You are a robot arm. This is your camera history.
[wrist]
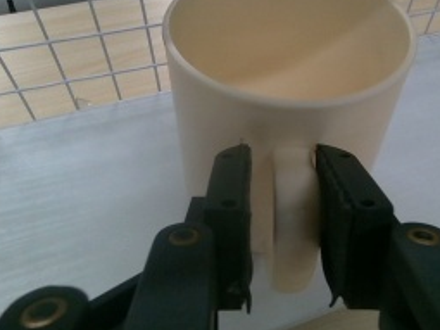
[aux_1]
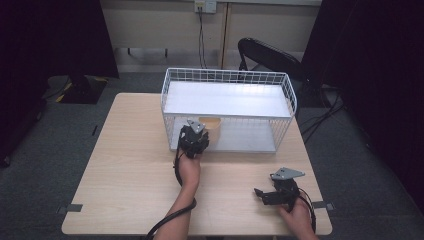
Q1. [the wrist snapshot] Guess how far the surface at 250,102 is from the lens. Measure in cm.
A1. around 9.0 centimeters

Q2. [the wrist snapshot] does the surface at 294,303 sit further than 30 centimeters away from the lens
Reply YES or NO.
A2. NO

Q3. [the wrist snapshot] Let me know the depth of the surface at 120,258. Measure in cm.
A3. around 17.2 centimeters

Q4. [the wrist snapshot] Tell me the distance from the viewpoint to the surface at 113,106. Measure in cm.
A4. around 23.3 centimeters

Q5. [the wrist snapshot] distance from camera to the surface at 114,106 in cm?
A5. around 23.3 centimeters

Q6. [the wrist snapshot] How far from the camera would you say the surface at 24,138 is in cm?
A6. around 21.8 centimeters

